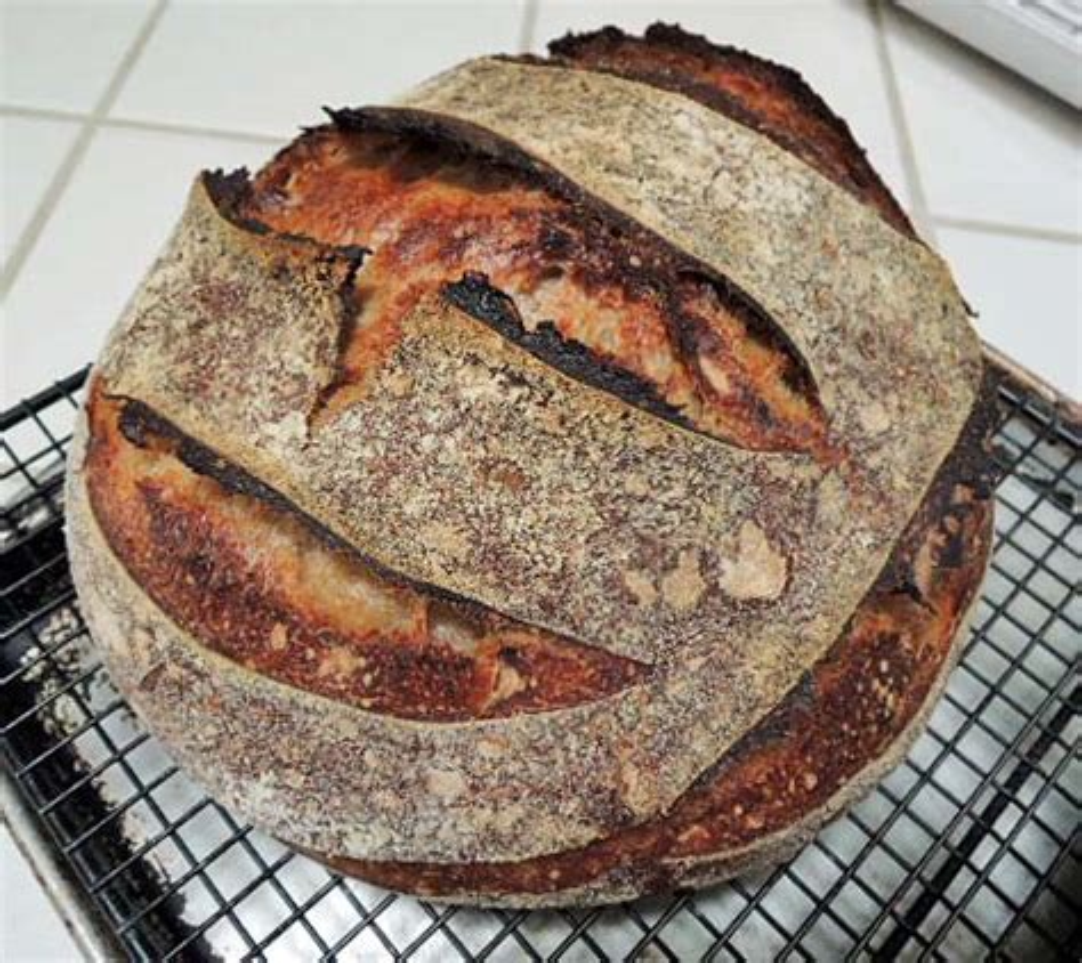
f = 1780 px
I'd like the distance from the camera to the bread loaf at pixel x=542, y=480.
a: 2571 mm
b: 427 mm
c: 1413 mm
d: 777 mm
b
how wide would u say the bread loaf at pixel x=542, y=480 is
a: 230 mm
b: 116 mm
c: 457 mm
d: 58 mm
a
